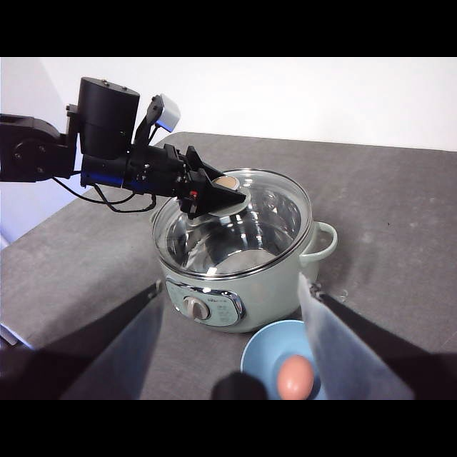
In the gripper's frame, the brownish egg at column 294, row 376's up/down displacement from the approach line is 8.9 inches down.
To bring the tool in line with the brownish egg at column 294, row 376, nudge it right.
